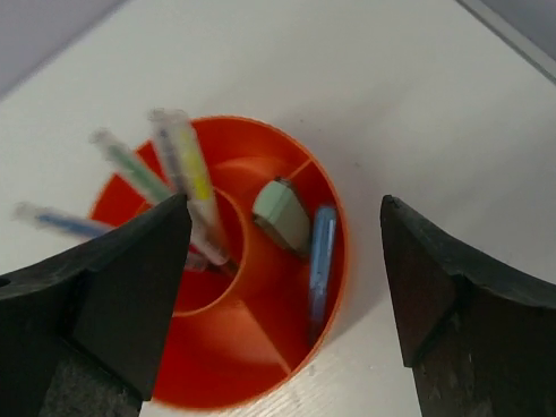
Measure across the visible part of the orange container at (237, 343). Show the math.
Physical size ≈ 13.5 cm
Edges: (240, 404), (279, 130)
Size in pixels = √((279 - 240)² + (404 - 130)²) = 277 px
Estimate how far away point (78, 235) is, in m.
0.186
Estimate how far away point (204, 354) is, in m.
0.269
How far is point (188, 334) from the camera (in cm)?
27.8
